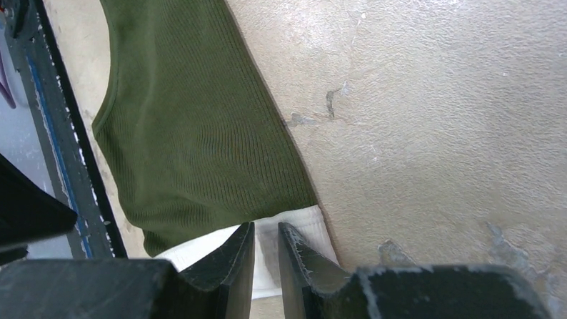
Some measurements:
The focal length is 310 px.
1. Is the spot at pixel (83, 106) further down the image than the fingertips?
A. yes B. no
B
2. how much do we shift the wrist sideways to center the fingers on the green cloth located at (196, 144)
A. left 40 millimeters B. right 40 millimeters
A
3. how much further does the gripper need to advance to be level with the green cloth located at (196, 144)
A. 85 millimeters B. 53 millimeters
B
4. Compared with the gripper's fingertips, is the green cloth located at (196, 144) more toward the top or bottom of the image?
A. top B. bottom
A
